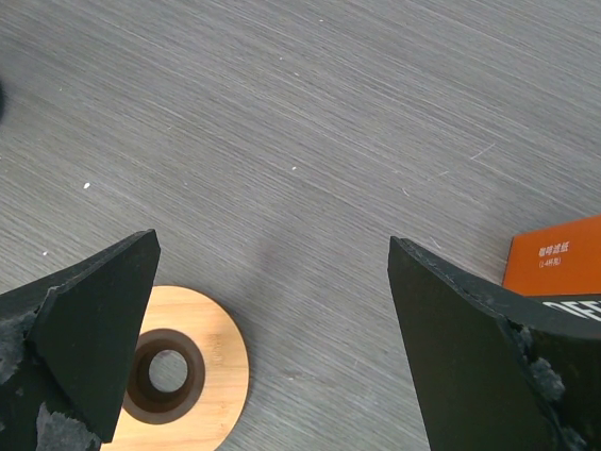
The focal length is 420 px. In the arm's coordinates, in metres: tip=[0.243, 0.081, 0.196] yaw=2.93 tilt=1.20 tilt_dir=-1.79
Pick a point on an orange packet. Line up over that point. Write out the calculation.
Orange packet: pixel (563, 252)
Spot straight below the gripper: (270, 293)
Offset right in the picture ≈ 0.187 m
Offset up in the picture ≈ 0.020 m
Picture right, in the arm's axes = (cos(yaw), sin(yaw)) = (cos(2.93), sin(2.93)) = (-0.978, 0.210)
Picture up, in the arm's axes = (-sin(yaw), cos(yaw)) = (-0.210, -0.978)
Move = offset right × picture right + offset up × picture up = 0.187 × (-0.978, 0.210) + 0.020 × (-0.210, -0.978) = (-0.187, 0.020) m
New position = tip + move = (0.243, 0.081) + (-0.187, 0.020) = (0.056, 0.101) m
Length of the move = √((-0.187)² + 0.020²) = 0.188 m
Lined up already (within 0.02 m)? 0.188 ≥ 0.02, so no
